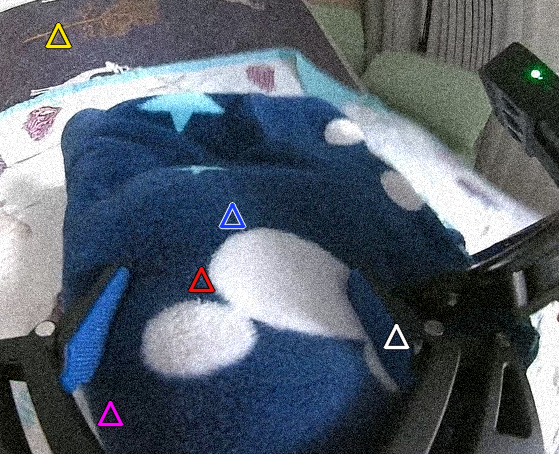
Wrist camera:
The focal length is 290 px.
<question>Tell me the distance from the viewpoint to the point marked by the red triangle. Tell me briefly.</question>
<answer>Looks like 103 mm.</answer>
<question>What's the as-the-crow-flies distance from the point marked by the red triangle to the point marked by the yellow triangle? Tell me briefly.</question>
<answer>Best guess: 923 mm.</answer>
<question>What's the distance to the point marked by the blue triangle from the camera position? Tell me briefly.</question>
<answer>Around 123 mm.</answer>
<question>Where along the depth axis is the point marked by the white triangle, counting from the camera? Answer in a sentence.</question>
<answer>It's about 78 mm away.</answer>
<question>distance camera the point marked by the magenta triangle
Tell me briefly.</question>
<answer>Roughly 71 mm from the viewpoint.</answer>
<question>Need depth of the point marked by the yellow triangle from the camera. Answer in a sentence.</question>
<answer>The depth is 503 mm.</answer>
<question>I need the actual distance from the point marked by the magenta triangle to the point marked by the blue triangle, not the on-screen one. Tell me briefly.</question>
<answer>Close to 96 mm.</answer>
